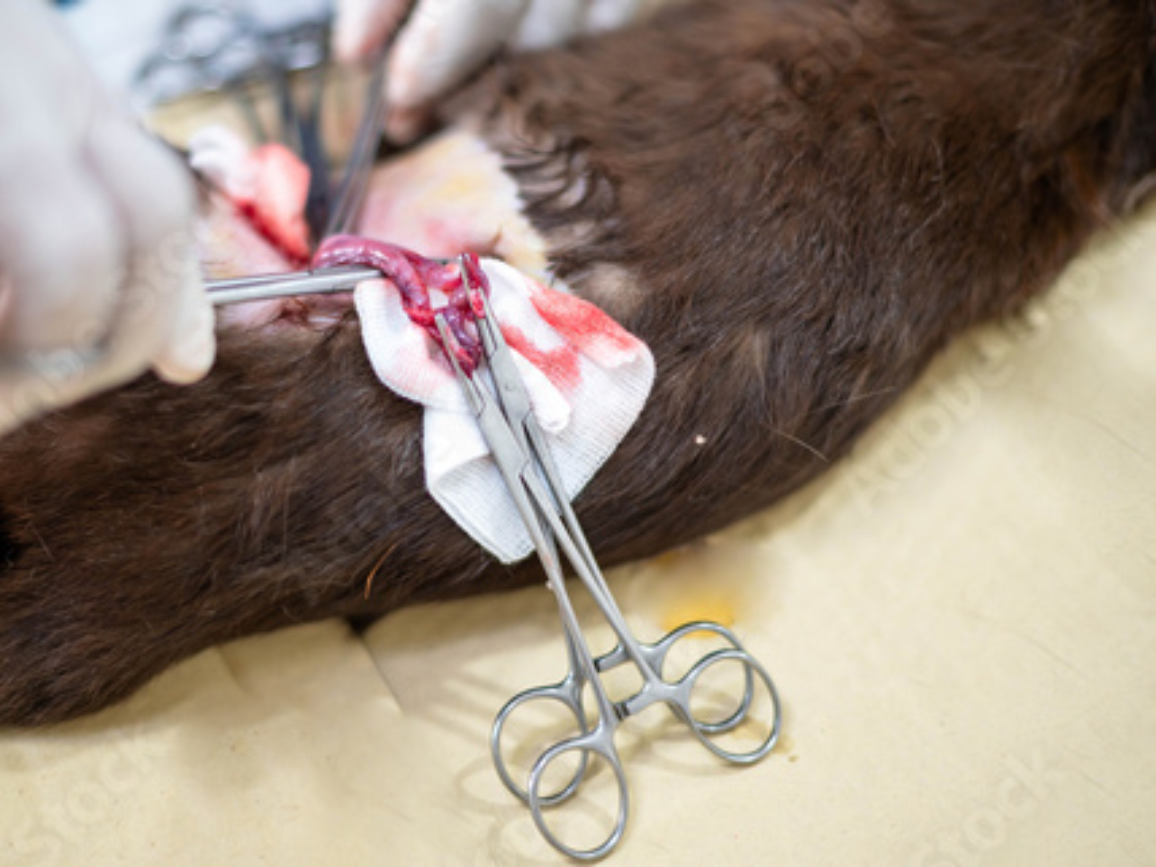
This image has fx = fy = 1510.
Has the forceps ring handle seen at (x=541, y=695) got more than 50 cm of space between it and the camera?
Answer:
No
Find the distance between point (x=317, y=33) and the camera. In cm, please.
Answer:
About 41.5 cm
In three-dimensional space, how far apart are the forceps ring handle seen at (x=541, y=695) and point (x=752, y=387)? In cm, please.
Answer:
About 8.1 cm
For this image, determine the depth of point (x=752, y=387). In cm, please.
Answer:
About 32.8 cm
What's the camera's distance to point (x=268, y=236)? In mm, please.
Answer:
About 347 mm
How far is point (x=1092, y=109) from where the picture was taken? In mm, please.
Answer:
About 367 mm
